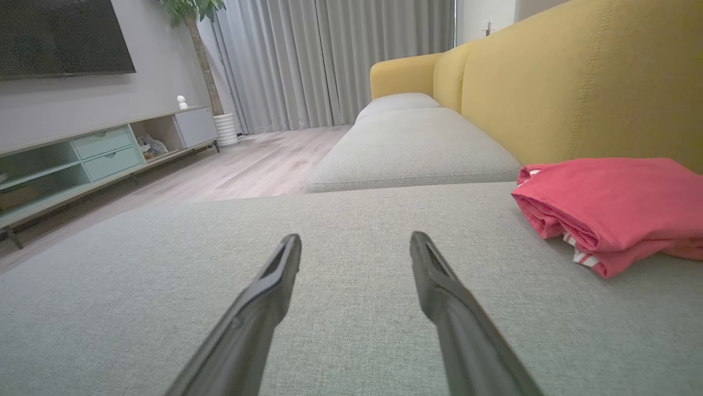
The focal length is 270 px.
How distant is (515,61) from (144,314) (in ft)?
3.196

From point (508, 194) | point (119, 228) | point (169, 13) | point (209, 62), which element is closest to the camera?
point (508, 194)

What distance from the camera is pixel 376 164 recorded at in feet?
2.249

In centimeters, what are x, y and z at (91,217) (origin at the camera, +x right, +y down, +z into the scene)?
(-163.4, -1.3, 164.1)

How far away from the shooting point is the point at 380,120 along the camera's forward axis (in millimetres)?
1192

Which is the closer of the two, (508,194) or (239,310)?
(239,310)

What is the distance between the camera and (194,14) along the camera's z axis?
2.748 meters

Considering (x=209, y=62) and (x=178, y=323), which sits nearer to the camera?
(x=178, y=323)

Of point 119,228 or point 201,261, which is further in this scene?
point 119,228

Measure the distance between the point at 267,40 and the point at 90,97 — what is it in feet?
6.960

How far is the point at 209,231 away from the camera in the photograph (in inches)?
15.34

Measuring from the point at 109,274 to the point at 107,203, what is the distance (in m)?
2.094

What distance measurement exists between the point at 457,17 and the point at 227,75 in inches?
114.21

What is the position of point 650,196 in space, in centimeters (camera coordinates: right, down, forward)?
(27.7, -2.2, 23.8)

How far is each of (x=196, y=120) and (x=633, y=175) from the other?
122.77 inches

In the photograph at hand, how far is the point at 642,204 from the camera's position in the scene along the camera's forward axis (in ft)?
0.760

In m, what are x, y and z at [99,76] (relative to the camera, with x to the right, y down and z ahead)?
(-1.973, -1.118, 2.008)

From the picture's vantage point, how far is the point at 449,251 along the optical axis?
27.8cm

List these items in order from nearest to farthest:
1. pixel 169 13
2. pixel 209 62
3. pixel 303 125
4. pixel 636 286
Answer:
pixel 636 286, pixel 169 13, pixel 209 62, pixel 303 125

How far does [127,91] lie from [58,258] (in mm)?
2622

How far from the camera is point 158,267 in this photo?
0.323 meters

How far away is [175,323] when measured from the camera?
0.244 m

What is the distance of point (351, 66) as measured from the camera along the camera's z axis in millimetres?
3320
